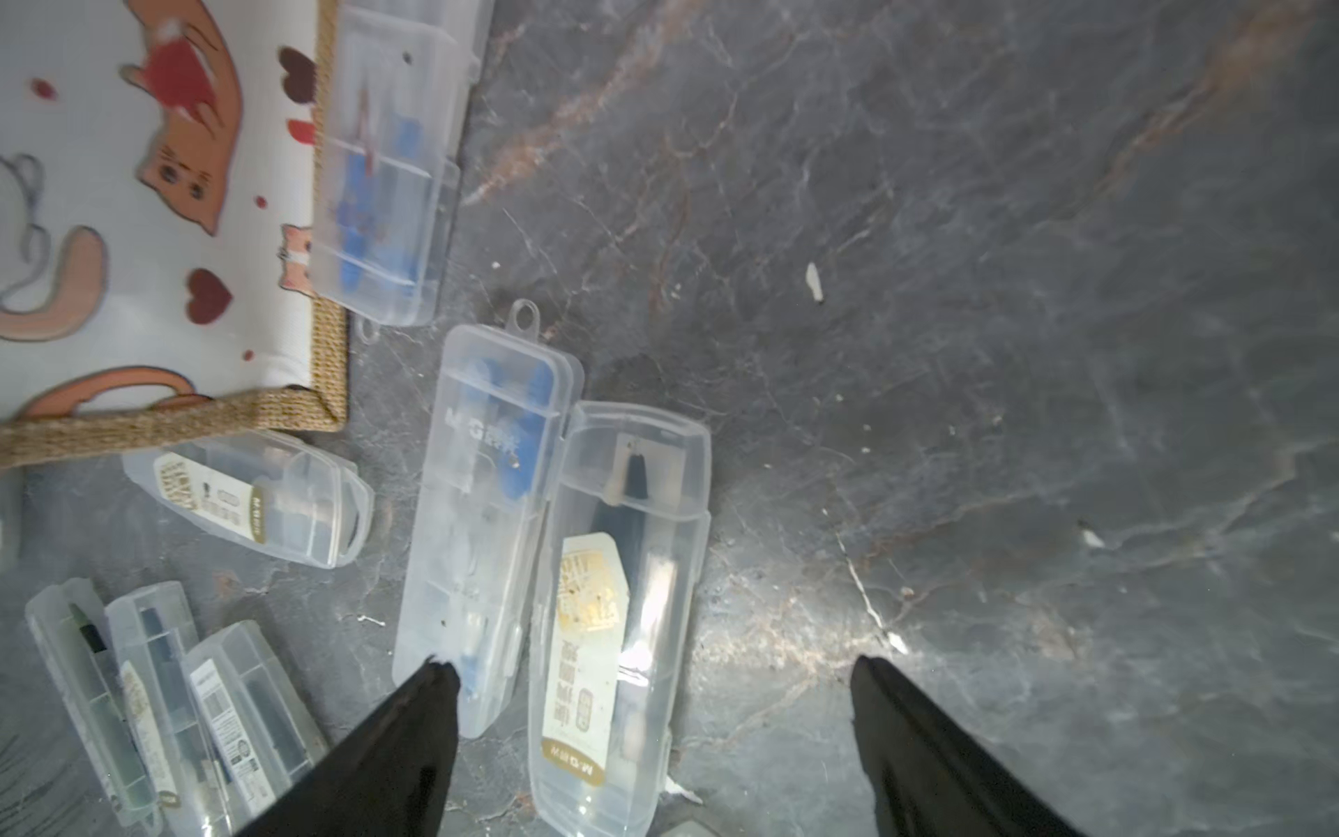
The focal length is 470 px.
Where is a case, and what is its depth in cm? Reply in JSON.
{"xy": [509, 385], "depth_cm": 13.7}
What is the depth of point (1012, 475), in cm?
10.8
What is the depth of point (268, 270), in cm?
15.9
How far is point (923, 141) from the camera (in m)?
0.11
